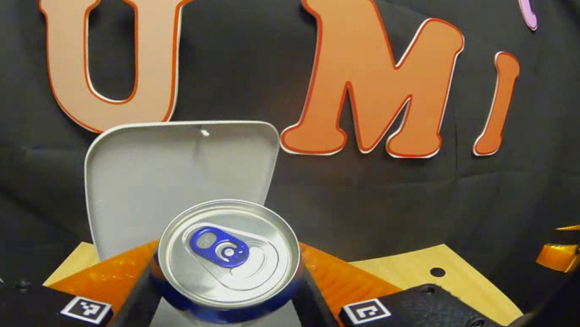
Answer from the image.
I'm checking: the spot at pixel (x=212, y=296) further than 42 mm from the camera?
yes

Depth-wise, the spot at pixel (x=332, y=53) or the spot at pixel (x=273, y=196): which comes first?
spot at pixel (x=332, y=53)

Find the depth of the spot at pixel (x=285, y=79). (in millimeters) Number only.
418

